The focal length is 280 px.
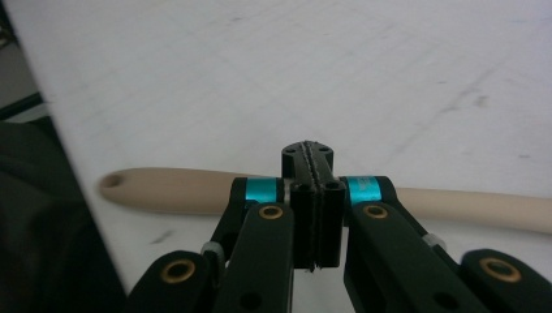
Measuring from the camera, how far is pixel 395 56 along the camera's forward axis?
20.0 cm

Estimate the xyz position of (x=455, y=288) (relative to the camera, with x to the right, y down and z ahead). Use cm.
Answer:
(2.9, 2.2, 4.6)

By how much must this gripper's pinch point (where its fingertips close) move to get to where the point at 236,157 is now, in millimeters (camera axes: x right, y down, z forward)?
(-32, -6, 51)

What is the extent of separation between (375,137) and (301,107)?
5.0cm

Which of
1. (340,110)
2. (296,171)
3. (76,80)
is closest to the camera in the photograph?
(296,171)

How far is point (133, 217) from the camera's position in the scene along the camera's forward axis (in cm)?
14.8

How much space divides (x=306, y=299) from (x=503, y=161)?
0.390 ft

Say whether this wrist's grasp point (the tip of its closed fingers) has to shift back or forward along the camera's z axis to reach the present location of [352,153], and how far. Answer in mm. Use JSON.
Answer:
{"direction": "forward", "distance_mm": 44}

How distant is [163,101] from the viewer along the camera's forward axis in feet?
0.66

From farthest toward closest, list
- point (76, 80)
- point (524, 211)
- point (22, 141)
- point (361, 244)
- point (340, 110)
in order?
point (22, 141), point (76, 80), point (340, 110), point (524, 211), point (361, 244)

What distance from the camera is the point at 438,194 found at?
0.13 m

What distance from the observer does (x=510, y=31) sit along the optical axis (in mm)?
197

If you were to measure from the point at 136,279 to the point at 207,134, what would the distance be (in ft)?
0.29

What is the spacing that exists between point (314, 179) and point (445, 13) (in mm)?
219

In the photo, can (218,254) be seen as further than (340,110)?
No

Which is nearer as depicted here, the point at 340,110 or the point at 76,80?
the point at 340,110

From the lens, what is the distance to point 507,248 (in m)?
0.12

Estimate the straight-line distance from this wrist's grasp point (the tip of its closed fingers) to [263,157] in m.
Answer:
0.05

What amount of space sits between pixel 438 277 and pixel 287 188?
4.4 centimetres

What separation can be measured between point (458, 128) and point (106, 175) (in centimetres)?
20.4

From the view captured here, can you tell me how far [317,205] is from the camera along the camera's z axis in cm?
7.6

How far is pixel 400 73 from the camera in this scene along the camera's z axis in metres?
0.19

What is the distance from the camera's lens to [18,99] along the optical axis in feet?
3.78

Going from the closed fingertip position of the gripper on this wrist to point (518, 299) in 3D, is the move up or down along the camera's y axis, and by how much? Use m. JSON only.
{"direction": "down", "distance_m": 0.017}

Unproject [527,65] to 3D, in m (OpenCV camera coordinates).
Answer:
(0.158, -0.057, 0.177)

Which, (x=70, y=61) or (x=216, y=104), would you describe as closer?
(x=216, y=104)

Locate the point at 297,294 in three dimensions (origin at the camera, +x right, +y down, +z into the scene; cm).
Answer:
(0.9, 5.8, 11.9)
